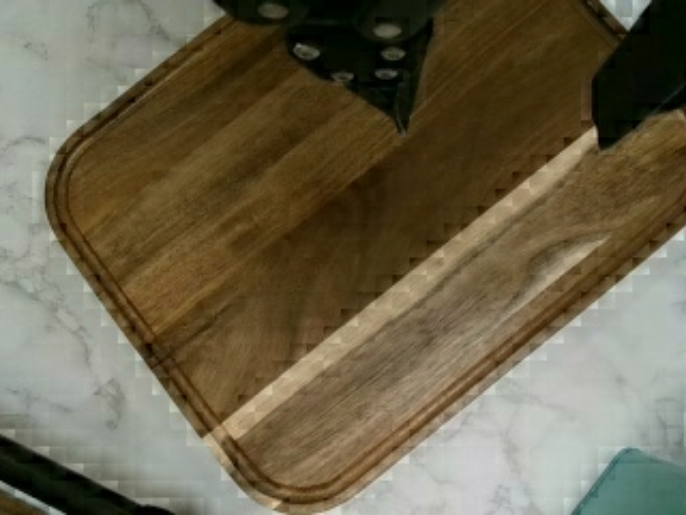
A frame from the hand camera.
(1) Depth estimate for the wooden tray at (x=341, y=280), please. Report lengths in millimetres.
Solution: 443mm
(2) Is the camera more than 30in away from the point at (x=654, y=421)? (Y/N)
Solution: N
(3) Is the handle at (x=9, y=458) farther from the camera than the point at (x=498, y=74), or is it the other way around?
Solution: the point at (x=498, y=74)
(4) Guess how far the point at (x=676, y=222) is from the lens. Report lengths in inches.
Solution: 17.2in
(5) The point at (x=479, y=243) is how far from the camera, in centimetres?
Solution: 43.9cm
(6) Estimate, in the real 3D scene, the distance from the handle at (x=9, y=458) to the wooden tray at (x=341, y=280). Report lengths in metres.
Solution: 0.218m
